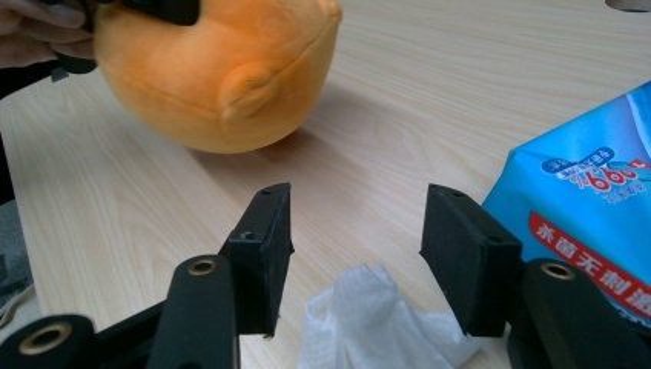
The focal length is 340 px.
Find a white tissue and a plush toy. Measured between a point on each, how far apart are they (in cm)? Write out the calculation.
White tissue: at (364, 329), depth ≈ 12.2 cm
Plush toy: at (218, 80), depth ≈ 17.1 cm
Difference across the image ≈ 12.7 cm
Depth difference = 17.1 - 12.2 = 4.9 cm
Distance = sqrt(difference across the image^2 + depth difference^2) = sqrt(12.7^2 + 4.9^2) = 13.6 cm
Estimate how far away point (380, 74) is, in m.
0.305
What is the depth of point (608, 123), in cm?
14.0
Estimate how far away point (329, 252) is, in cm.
18.9
